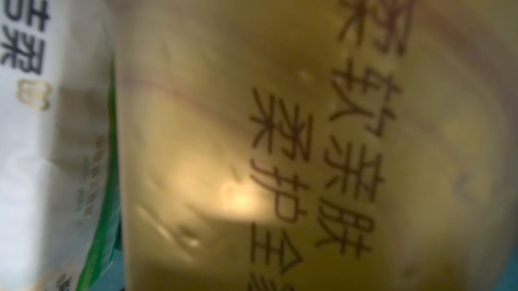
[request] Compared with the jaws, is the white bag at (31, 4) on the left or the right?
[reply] left
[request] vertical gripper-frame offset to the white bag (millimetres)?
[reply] 88 up
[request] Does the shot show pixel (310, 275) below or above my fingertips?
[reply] below
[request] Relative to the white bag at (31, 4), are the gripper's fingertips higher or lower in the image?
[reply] lower
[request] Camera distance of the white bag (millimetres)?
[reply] 58
